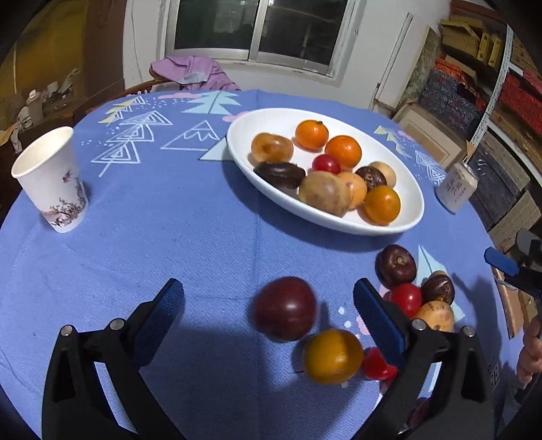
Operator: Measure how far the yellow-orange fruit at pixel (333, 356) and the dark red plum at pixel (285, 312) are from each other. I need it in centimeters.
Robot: ~3.7 centimeters.
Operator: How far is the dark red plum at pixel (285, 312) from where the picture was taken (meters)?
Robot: ~0.105 meters.
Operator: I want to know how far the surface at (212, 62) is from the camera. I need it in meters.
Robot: ~0.724 meters.
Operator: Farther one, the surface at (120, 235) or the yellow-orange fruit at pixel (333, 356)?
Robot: The surface at (120, 235).
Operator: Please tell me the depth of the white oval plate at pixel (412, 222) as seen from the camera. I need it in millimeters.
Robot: ~167 millimeters.
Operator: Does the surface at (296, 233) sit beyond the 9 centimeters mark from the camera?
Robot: Yep.
